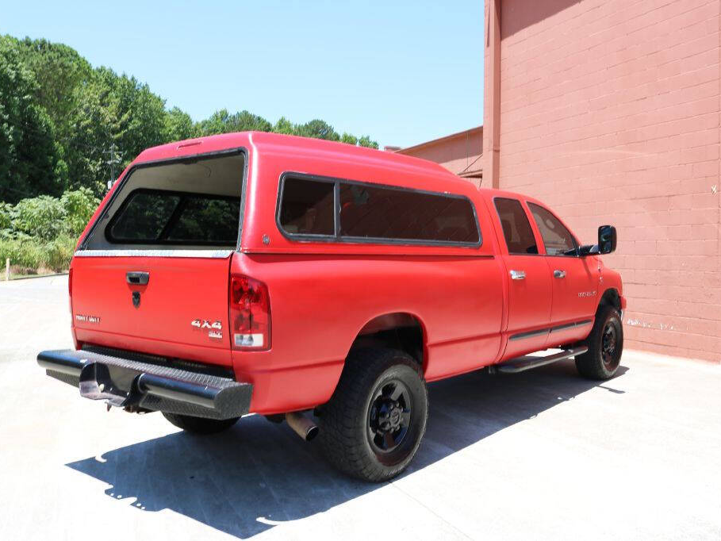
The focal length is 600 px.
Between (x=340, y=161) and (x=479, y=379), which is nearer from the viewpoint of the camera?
(x=340, y=161)

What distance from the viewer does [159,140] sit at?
68.8m

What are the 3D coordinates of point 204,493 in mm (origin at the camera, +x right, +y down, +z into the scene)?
(-975, 1389, 3754)

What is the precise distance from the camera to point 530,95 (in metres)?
10.5

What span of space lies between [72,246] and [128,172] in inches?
1334

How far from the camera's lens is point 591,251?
6.14 metres

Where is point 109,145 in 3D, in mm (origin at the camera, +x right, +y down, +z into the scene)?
(-26117, -13026, 62915)

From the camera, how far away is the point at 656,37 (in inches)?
332

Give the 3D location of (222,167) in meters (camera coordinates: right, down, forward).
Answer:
(-0.98, -0.73, 4.26)

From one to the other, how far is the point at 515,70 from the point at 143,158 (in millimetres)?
8412

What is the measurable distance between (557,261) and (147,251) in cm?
389

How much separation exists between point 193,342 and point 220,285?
1.30ft

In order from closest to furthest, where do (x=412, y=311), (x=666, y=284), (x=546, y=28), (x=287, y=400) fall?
(x=287, y=400) → (x=412, y=311) → (x=666, y=284) → (x=546, y=28)

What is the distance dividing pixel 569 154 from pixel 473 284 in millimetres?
6044

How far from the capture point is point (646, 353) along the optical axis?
8.69 metres

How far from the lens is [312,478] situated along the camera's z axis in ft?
13.0

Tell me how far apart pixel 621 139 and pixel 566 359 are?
348 centimetres

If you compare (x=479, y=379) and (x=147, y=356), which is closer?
(x=147, y=356)

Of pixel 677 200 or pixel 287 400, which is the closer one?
pixel 287 400

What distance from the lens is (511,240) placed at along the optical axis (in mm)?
5448

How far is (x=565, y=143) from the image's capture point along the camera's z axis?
32.1ft

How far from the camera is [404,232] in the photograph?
4.22 meters

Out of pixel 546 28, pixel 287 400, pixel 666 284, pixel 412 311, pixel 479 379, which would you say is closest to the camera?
pixel 287 400
